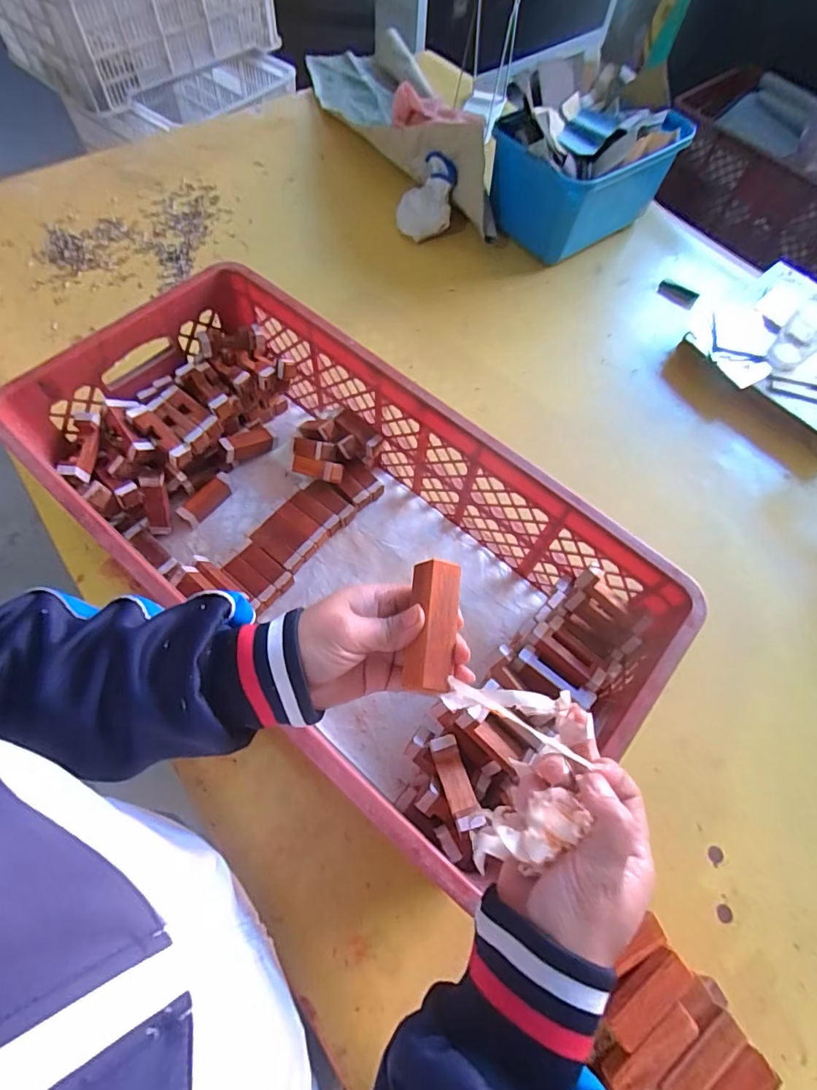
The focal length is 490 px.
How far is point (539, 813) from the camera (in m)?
0.240
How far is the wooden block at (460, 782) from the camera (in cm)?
41.8
